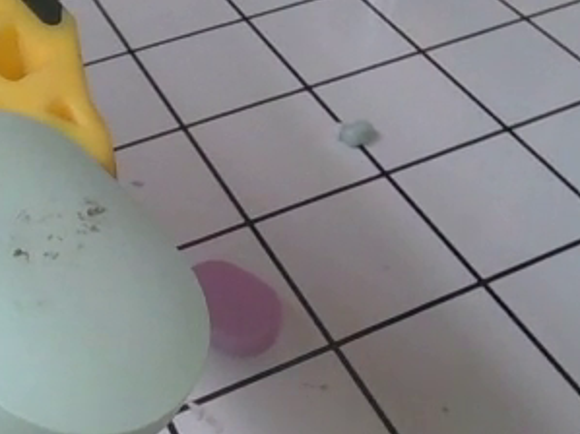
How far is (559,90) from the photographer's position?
592mm

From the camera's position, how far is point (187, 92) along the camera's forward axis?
0.56 metres

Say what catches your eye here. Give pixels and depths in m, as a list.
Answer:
- mint earbud (355, 134): 0.533 m

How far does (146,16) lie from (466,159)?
282 mm

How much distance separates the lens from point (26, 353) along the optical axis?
94 mm

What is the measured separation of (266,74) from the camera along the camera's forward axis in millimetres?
583

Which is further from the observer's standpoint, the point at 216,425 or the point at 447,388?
the point at 447,388

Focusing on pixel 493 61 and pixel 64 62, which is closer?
pixel 64 62

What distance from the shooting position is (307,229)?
1.577ft

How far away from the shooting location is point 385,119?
556 millimetres

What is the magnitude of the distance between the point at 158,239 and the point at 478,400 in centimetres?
32.9

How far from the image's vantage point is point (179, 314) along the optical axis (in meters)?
0.11

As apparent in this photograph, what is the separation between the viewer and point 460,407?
406 millimetres

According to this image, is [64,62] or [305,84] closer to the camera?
[64,62]

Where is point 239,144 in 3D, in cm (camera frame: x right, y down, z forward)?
(-3.6, -5.0, 52.9)

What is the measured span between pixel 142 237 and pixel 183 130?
43.1 centimetres

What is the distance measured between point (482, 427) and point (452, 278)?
0.313 feet

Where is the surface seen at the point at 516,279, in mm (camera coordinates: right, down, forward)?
(129, 37, 466)
